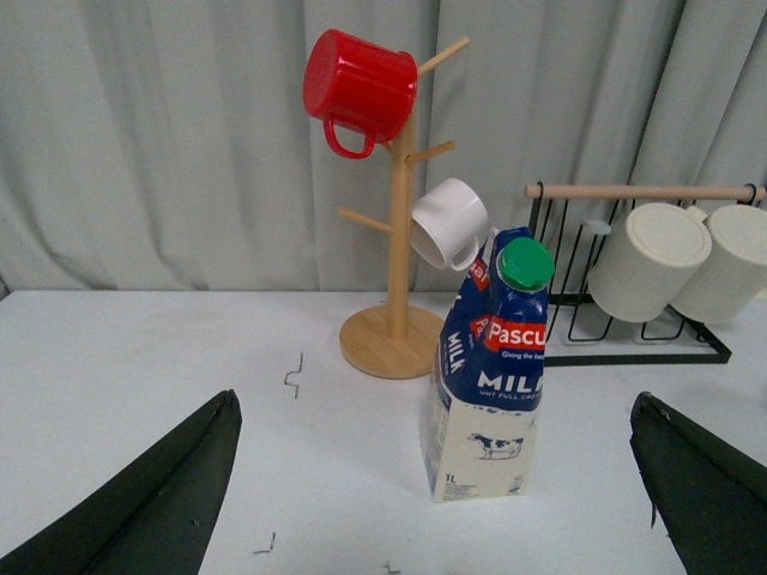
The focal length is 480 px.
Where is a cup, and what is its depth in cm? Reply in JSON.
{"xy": [451, 222], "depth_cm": 46.3}
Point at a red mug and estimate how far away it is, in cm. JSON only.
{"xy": [361, 84], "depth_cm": 35.0}
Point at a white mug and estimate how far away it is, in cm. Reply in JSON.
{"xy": [734, 274], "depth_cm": 43.3}
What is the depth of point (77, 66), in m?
0.445
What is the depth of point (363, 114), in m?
0.368
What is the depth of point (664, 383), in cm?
49.2
